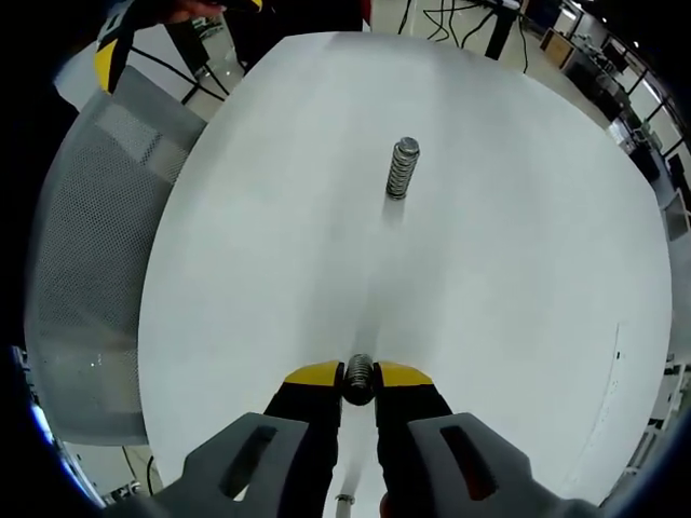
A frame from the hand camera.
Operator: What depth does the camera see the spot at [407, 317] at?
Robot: About 15.1 cm.
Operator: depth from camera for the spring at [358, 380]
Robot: About 9.9 cm.
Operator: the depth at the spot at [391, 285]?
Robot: About 15.6 cm.
